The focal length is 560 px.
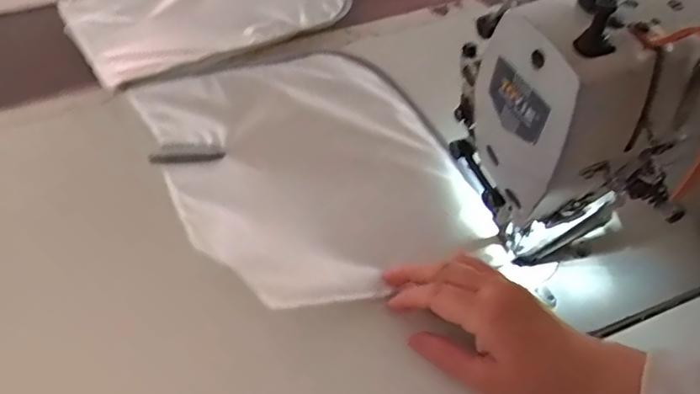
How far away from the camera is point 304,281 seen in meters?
0.406

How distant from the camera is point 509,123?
327 mm

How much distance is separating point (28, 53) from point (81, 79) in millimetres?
69

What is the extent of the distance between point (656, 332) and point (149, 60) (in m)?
0.504

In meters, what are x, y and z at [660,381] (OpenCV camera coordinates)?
(0.186, 0.111, 0.338)

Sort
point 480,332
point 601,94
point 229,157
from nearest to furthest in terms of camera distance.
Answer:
point 601,94, point 480,332, point 229,157

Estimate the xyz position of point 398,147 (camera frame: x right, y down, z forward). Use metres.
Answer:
(0.043, -0.044, 0.499)

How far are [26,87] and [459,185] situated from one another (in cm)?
44.1

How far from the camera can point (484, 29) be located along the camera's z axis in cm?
35.7

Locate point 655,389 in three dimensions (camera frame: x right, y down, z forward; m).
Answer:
(0.183, 0.115, 0.336)

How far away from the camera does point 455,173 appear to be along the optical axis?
49.1 cm

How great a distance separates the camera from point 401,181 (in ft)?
1.628

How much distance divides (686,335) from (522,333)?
15.8cm

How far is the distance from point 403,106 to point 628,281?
0.813ft

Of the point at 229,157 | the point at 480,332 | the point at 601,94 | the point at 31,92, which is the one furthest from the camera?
the point at 31,92

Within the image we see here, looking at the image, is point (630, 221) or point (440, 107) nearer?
point (630, 221)

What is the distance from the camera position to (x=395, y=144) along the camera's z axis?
1.641ft

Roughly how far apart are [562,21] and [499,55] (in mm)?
39

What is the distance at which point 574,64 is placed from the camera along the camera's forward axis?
27.4cm

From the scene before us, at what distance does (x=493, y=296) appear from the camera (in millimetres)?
365

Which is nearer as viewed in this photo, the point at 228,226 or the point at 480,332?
the point at 480,332

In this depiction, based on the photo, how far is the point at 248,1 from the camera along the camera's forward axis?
62.6 centimetres
